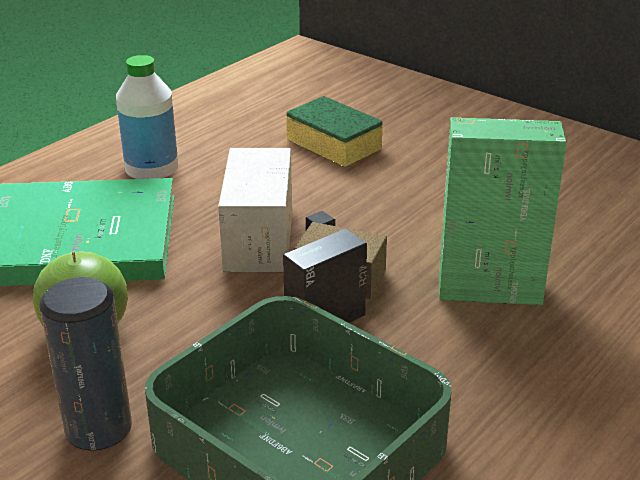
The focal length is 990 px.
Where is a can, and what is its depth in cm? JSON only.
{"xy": [86, 362], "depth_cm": 72.1}
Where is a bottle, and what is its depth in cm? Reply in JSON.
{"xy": [146, 122], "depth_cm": 109.3}
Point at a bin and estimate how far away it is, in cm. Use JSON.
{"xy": [297, 402], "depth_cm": 81.5}
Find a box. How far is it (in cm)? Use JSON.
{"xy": [500, 209], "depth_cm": 87.7}
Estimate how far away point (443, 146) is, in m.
1.198
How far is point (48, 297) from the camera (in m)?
0.717
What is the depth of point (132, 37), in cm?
322.2
